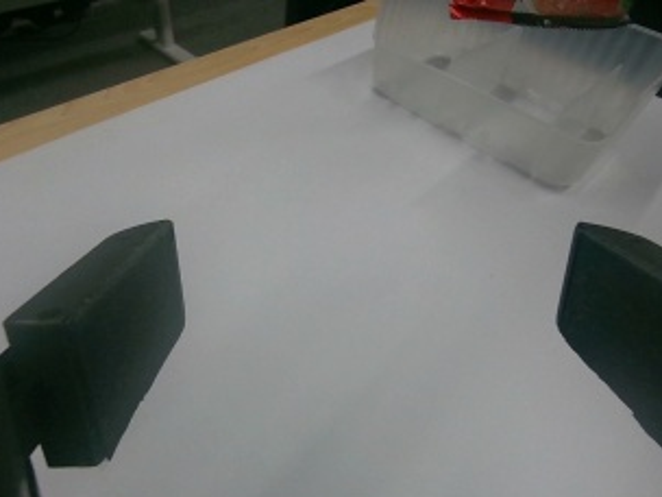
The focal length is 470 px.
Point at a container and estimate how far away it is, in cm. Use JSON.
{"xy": [538, 92], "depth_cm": 48.6}
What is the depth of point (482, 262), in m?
0.327
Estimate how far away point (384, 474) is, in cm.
22.7
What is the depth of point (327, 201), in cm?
35.2
